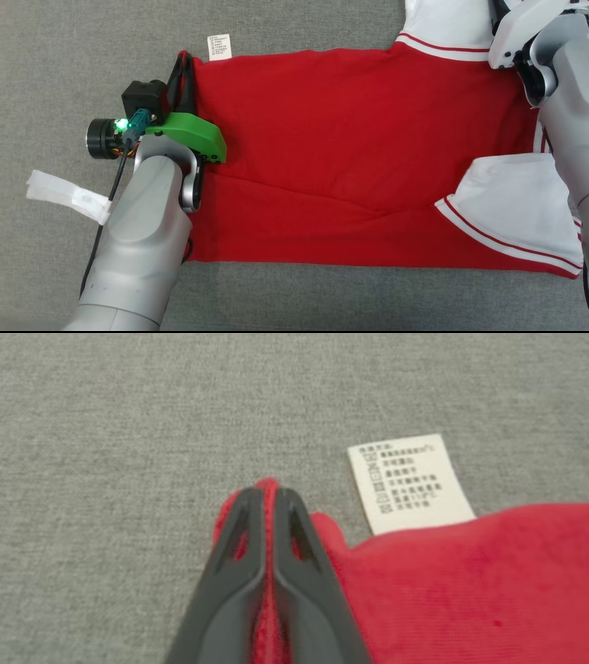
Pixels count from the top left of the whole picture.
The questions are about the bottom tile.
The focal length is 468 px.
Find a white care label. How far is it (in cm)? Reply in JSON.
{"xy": [409, 483], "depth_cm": 12.2}
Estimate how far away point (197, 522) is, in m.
0.12
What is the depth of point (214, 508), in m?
0.12
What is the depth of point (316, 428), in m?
0.14
